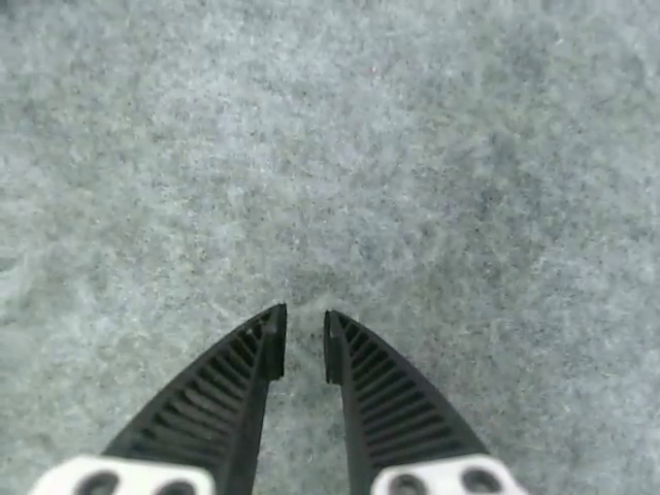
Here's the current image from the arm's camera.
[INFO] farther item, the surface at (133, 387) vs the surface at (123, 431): The surface at (133, 387)
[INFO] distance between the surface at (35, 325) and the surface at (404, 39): 14.7 centimetres
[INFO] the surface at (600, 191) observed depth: 15.3 centimetres
